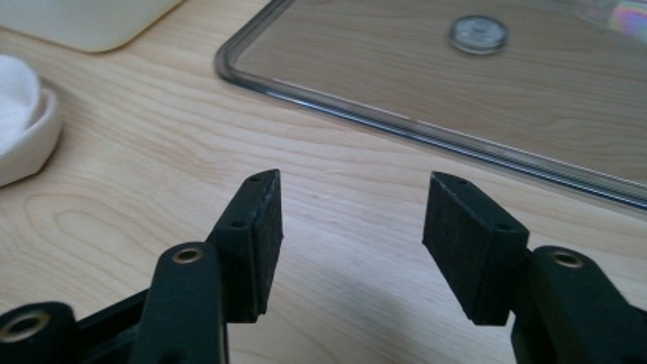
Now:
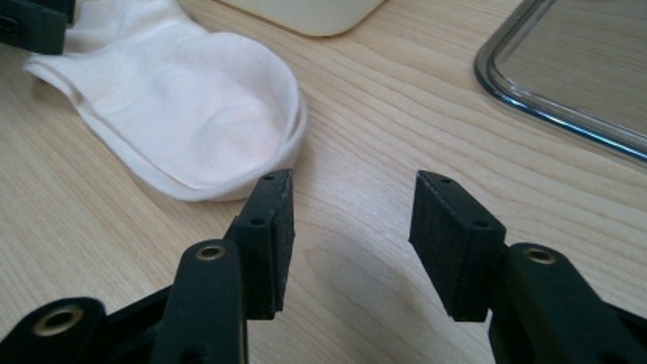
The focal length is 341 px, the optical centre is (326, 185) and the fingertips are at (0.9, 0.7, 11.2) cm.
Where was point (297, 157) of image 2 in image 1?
[55, 146]
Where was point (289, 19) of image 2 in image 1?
[67, 40]
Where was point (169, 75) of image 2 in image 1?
out of view
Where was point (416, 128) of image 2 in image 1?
[163, 112]
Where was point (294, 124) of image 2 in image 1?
[35, 115]
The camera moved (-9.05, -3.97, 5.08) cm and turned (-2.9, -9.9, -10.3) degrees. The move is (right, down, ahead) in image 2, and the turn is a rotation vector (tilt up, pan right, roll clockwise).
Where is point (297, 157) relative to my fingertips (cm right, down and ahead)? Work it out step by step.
In image 1: (55, 146)
Lens distortion: small
Corrected for the turn = (55, 146) rotated by (2.9, 9.9, 10.3) degrees = (149, 95)
Disparity in x = 149 - 297 = -148 px
Pixels from centre = 149 - 326 = -177 px
Depth = (focal length * move right - pixels from centre * move ahead) / disparity = (341 * (-9.05) - (-177) * 5.08) / (-148) = (-3086.05 - (-899.16)) / (-148) = -2186.89 / (-148) = 14.8 cm
Right of the camera = (x - centre x) * depth / focal length = (297 - 326) * 14.8 / 341 = -1.3 cm
Down from the camera = (y - centre y) * depth / focal length = (157 - 185) * 14.8 / 341 = -1.2 cm
Offset = (right, down, depth) - fingertips = (-1.3, -1.2, 14.8) - (0.9, 0.7, 11.2) = (-2.2, -1.9, 3.6) cm
Between the fingers? no
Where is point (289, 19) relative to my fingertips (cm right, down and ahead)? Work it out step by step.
In image 1: (67, 40)
Lens distortion: small
Corrected for the turn = (67, 40) rotated by (2.9, 9.9, 10.3) degrees = (173, -1)
Disparity in x = 173 - 289 = -116 px
Pixels from centre = 173 - 326 = -153 px
Depth = (focal length * move right - pixels from centre * move ahead) / disparity = (341 * (-9.05) - (-153) * 5.08) / (-116) = (-3086.05 - (-777.24)) / (-116) = -2308.81 / (-116) = 19.9 cm
Right of the camera = (x - centre x) * depth / focal length = (289 - 326) * 19.9 / 341 = -2.2 cm
Down from the camera = (y - centre y) * depth / focal length = (19 - 185) * 19.9 / 341 = -9.7 cm
Offset = (right, down, depth) - fingertips = (-2.2, -9.7, 19.9) - (0.9, 0.7, 11.2) = (-3.1, -10.4, 8.7) cm
Between the fingers? no
